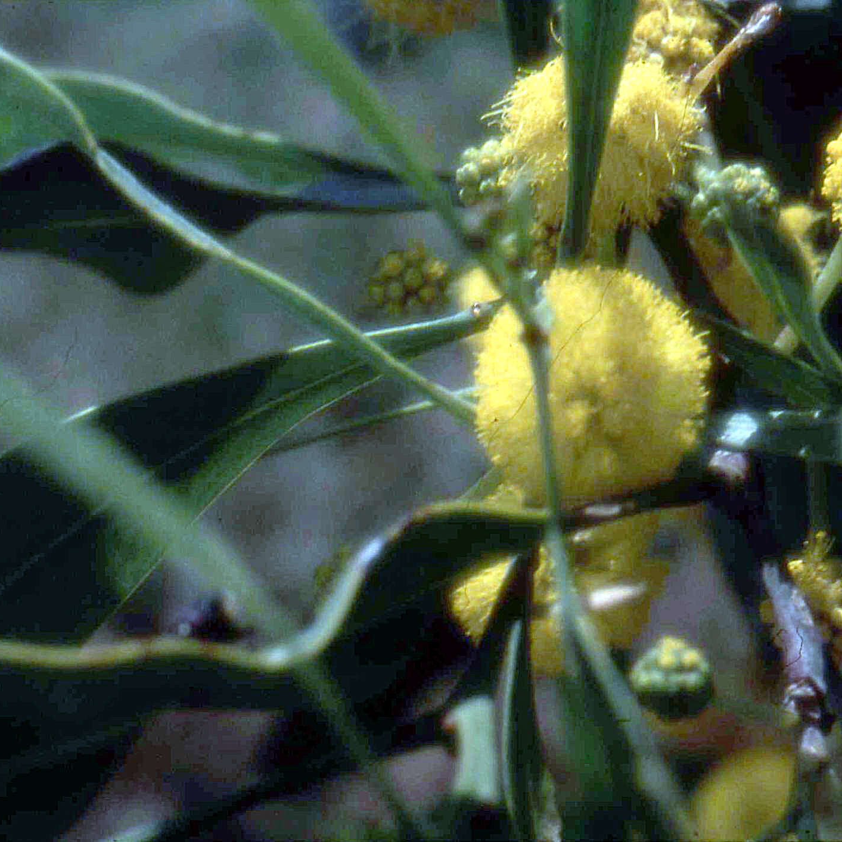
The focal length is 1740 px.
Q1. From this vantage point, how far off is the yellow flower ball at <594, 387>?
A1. 0.084 meters.

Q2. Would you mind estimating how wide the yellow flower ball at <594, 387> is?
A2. 0.012 meters.

